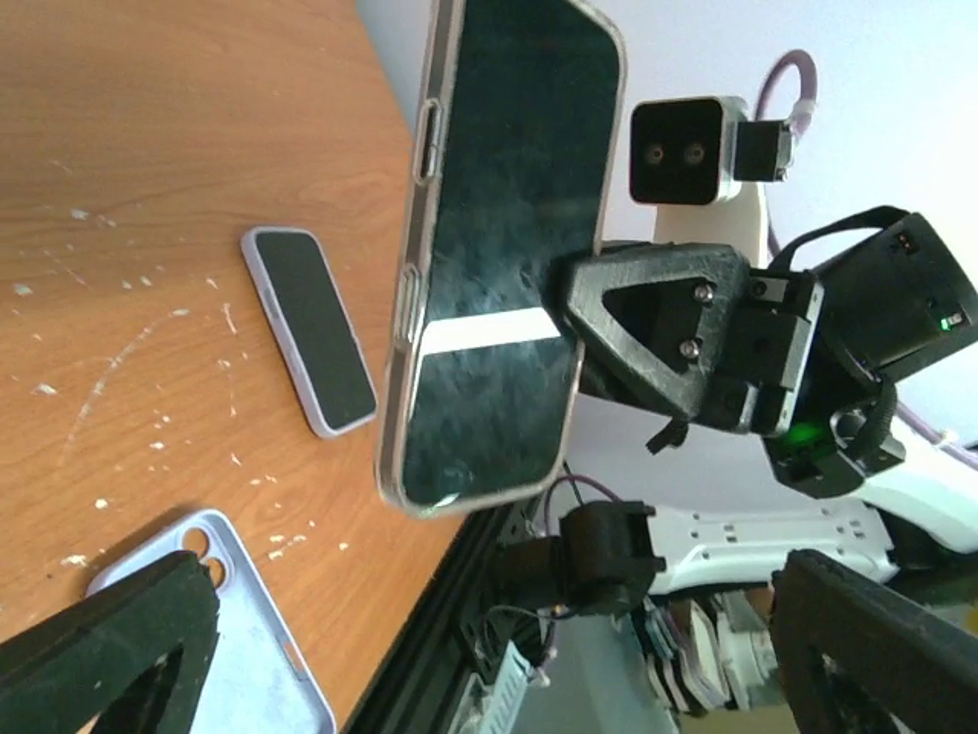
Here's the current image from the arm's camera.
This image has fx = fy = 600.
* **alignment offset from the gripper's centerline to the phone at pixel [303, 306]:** 5.2 inches left; 2.5 inches down
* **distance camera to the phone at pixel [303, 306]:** 16.5 inches
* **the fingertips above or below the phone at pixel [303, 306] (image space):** below
